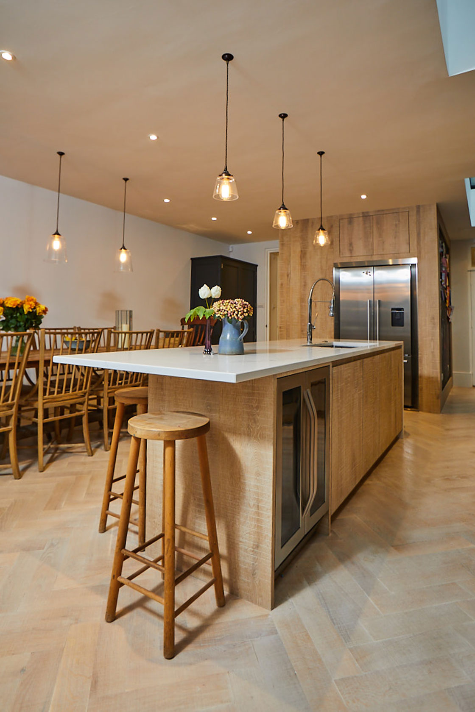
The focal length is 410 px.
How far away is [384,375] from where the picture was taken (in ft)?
10.3

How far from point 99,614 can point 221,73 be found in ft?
9.50

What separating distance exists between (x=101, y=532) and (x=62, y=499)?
514 mm

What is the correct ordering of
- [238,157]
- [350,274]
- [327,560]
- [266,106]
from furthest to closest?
1. [350,274]
2. [238,157]
3. [266,106]
4. [327,560]

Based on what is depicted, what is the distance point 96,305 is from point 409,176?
4.05 meters

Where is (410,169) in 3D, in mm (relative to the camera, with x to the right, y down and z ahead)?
(1701, -1834, 4062)

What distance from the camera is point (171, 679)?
1.22m

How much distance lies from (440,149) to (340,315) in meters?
2.65

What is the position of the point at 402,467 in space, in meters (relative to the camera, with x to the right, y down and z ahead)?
(1.25, 0.84, 3.13)

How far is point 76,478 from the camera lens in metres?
2.78

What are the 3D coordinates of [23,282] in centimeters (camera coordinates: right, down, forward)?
(-242, -83, 469)

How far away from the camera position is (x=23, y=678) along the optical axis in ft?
3.99

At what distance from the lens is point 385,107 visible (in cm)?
291

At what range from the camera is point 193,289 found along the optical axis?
7.12m

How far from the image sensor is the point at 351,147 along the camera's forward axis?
11.7 feet

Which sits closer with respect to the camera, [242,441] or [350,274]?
[242,441]

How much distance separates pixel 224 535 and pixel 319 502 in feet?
1.93

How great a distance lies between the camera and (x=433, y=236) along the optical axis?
5.22 m

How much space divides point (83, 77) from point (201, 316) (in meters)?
1.83

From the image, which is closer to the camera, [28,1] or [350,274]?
[28,1]

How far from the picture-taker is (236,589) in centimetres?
162

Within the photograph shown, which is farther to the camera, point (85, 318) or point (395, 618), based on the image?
point (85, 318)

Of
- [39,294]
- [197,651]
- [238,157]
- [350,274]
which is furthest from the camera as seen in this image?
[350,274]
